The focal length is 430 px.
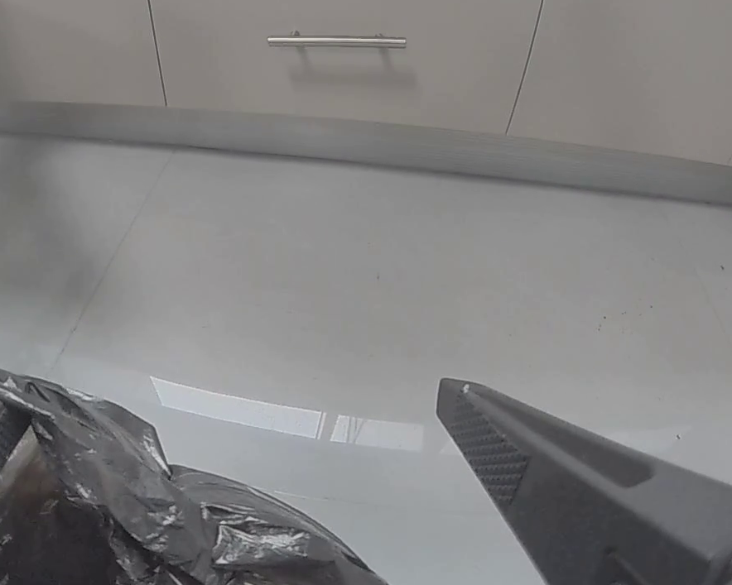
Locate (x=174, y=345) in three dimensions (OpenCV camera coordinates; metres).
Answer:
(-0.194, 0.062, 0.425)

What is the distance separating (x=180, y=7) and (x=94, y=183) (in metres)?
0.309

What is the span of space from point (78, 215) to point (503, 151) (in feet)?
2.038

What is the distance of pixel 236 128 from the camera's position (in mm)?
592

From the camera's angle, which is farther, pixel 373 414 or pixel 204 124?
pixel 204 124

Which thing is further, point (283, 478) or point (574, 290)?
point (574, 290)

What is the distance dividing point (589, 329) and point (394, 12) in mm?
421

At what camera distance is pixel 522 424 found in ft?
0.287

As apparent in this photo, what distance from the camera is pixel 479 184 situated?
2.150 ft

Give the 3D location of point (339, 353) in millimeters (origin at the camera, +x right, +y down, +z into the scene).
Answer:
(-26, 63, 455)

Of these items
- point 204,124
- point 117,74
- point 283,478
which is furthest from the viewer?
point 204,124

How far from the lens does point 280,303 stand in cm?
47.9

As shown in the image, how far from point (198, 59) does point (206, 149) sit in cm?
19.7

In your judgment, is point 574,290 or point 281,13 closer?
point 281,13

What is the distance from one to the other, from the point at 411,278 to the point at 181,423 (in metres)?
0.299

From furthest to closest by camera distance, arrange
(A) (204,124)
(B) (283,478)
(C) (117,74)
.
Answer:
(A) (204,124) > (C) (117,74) > (B) (283,478)

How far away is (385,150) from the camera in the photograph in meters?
0.627

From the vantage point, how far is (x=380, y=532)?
361mm

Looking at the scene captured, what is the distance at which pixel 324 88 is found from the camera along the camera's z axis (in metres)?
0.483

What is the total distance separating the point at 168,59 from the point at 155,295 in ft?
0.979

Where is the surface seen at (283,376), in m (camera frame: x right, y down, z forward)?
(-0.078, 0.084, 0.430)

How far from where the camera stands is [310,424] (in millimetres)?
406

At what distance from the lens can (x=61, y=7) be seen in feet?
1.186
